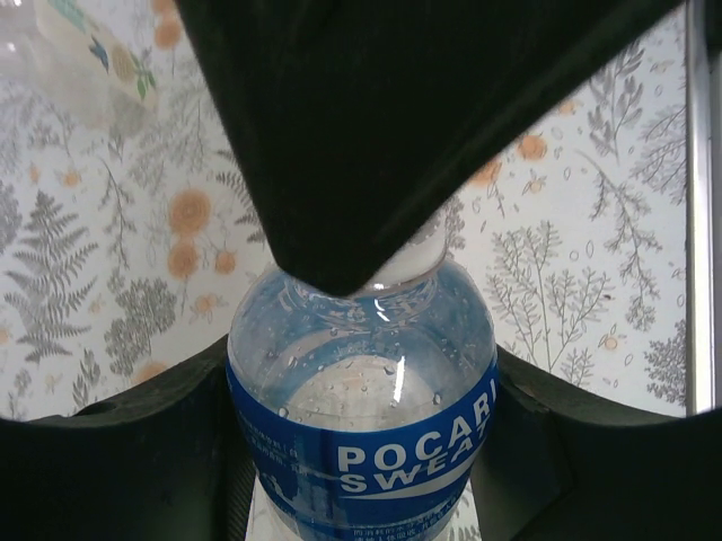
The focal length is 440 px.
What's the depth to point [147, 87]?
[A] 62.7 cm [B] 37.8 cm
[B]
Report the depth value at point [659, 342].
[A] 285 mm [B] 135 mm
[A]
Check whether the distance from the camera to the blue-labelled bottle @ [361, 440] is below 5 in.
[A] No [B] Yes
[B]
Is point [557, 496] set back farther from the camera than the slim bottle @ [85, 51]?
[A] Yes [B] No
[B]
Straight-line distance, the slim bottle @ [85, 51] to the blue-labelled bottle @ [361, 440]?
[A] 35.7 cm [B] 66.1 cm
[A]
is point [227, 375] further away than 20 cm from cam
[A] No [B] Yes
[A]
